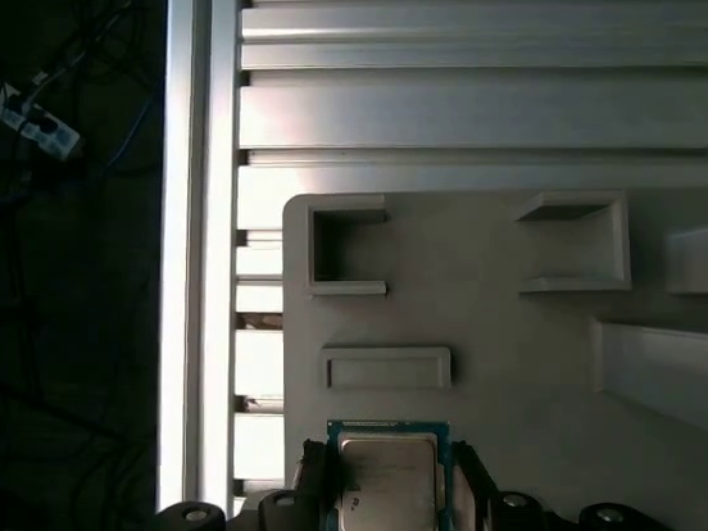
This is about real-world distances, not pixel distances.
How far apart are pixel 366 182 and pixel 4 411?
1.21m

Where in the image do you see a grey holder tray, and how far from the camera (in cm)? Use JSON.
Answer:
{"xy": [522, 363], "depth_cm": 22.9}

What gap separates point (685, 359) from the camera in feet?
0.53

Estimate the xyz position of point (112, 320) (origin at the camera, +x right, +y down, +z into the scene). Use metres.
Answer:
(-0.526, 0.119, 1.099)

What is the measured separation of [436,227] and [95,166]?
3.582ft

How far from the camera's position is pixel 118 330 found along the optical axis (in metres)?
1.10

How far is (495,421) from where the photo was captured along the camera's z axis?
0.23m

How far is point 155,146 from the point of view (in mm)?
1116

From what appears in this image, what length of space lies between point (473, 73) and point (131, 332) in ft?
3.40

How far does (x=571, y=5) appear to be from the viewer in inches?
9.64

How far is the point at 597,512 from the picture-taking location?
10.7 cm

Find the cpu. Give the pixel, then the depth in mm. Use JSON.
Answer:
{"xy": [387, 493], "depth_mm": 148}

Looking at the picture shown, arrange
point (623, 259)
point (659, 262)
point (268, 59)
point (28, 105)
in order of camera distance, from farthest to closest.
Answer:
point (28, 105) → point (268, 59) → point (659, 262) → point (623, 259)

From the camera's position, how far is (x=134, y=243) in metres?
1.11

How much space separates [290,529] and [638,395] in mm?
156

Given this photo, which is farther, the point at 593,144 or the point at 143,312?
the point at 143,312

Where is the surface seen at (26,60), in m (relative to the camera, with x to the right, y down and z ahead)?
(-0.735, -0.459, 1.129)

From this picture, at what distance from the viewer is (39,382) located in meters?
1.10

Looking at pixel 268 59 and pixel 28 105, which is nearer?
pixel 268 59
